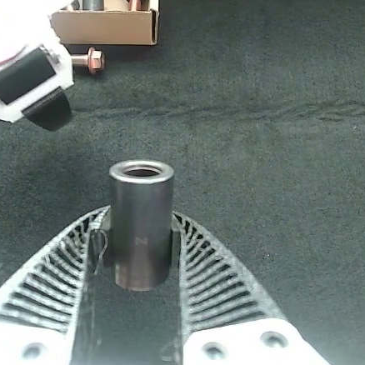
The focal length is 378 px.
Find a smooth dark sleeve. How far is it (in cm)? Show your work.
Pixel: (140, 208)
Endpoints: (136, 291), (141, 160)
Size in the image = sqrt((141 - 136)^2 + (291 - 160)^2) = 131 px
Physical size: about 4.2 cm
Depth = focal length * physical size / size in the image = 378 * 4.2 / 131 = 12.1 cm
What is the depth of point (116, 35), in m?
0.300
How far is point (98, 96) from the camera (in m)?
0.305
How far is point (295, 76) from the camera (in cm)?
30.8
